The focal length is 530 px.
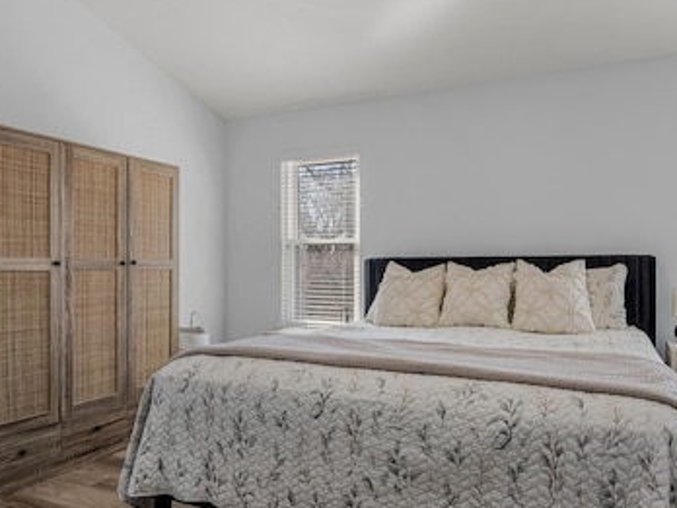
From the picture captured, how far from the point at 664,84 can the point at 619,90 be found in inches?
10.0

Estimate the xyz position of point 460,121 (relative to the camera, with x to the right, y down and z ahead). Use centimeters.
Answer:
(90, -95, 378)

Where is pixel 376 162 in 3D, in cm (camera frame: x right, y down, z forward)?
(32, -70, 411)

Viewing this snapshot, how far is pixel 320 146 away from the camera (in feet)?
14.3

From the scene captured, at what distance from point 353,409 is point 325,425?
0.37 feet

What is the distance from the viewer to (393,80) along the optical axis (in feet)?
12.6

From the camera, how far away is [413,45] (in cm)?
344

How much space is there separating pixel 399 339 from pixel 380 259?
64.7 inches

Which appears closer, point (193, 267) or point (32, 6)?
point (32, 6)

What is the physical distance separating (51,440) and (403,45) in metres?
3.08

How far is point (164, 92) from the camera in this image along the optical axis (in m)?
4.29

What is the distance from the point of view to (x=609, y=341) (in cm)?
239

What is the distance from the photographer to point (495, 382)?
5.14ft

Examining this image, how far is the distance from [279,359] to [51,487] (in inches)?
63.5

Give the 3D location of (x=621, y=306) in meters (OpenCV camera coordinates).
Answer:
(1.66, 0.31, 2.90)

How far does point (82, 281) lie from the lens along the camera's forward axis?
3123 mm

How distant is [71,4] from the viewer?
3.62m

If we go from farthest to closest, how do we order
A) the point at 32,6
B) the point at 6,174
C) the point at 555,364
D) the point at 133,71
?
1. the point at 133,71
2. the point at 32,6
3. the point at 6,174
4. the point at 555,364

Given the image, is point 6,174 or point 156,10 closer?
point 6,174

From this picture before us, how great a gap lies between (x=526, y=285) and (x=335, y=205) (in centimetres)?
187

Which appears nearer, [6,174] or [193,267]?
[6,174]

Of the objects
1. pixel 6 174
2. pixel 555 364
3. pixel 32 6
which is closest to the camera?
pixel 555 364

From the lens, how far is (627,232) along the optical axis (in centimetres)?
317
